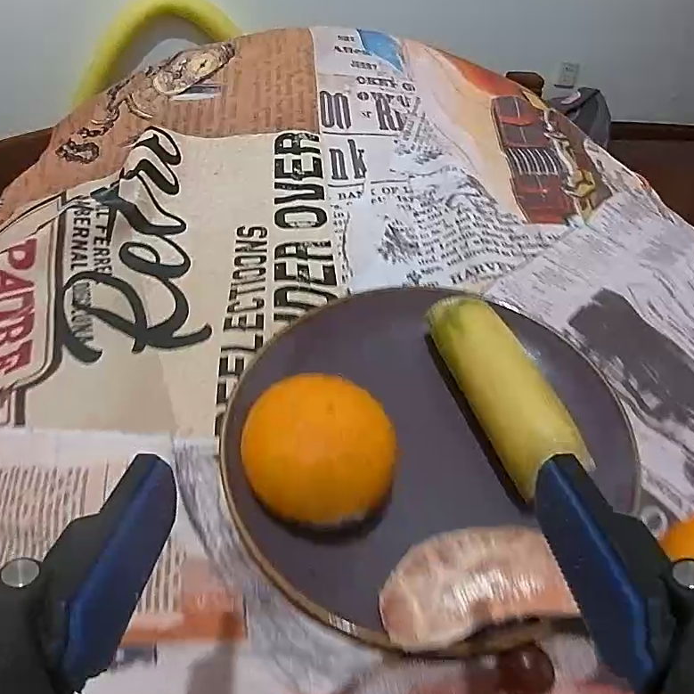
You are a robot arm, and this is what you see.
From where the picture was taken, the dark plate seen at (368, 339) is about 11.4 in away.
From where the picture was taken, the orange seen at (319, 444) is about 7.9 in away.
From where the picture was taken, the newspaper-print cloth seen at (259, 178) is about 18.0 in away.
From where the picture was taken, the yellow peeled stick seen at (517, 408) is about 9.2 in away.
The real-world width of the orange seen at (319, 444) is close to 2.4 in.
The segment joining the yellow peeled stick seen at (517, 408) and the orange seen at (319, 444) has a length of 3.6 in.
